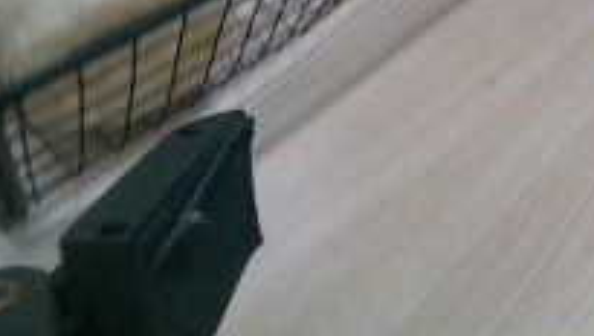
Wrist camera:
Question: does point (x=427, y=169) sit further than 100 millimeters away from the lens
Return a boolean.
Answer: True

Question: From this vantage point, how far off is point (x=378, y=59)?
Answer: It's roughly 250 millimeters from the lens.

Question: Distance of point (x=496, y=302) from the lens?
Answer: 226 millimeters, roughly.

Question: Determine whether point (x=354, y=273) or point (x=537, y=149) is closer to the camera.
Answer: Closer: point (x=354, y=273)

